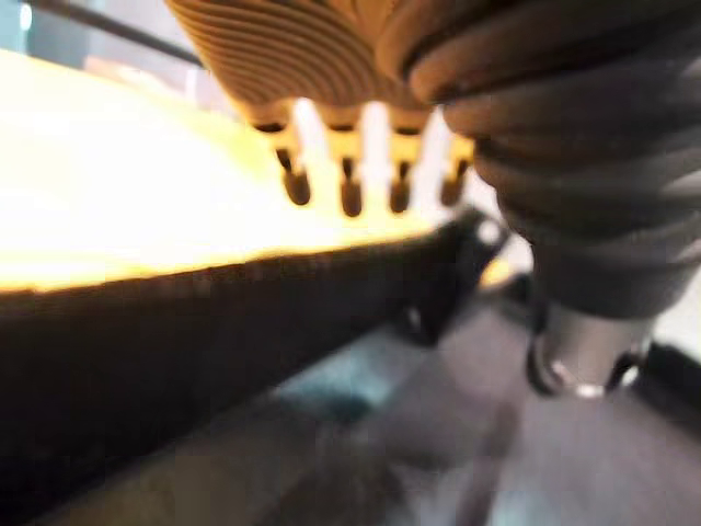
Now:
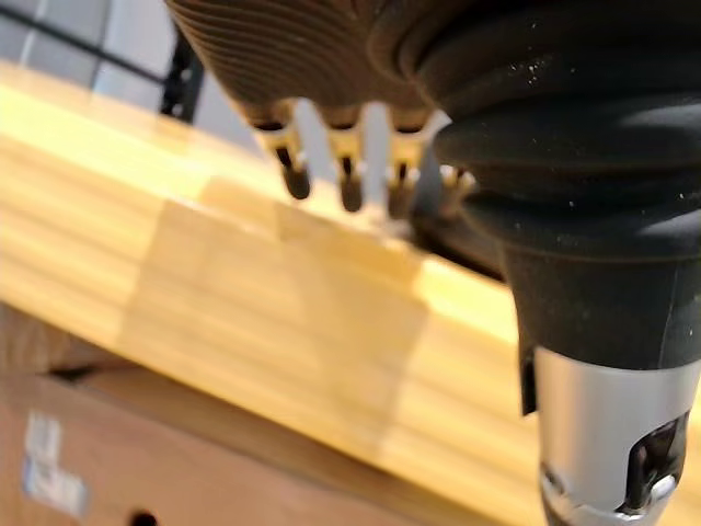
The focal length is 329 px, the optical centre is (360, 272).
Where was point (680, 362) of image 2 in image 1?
on the gripper
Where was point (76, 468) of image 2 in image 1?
out of view
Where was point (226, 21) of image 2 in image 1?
on the gripper
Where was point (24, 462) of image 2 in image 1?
out of view
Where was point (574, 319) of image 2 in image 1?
on the gripper
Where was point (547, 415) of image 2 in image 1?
on the gripper
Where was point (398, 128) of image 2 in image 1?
on the gripper
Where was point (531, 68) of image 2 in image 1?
on the gripper
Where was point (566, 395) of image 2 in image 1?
on the gripper
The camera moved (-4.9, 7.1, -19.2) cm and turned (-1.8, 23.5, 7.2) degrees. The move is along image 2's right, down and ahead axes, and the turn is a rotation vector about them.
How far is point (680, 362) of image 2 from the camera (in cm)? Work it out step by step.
In image 1: it moves with the camera, so can't triangulate
Depth ~ 5.9 cm
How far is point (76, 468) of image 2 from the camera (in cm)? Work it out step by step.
In image 1: out of view, so can't triangulate
Depth ~ 30.8 cm
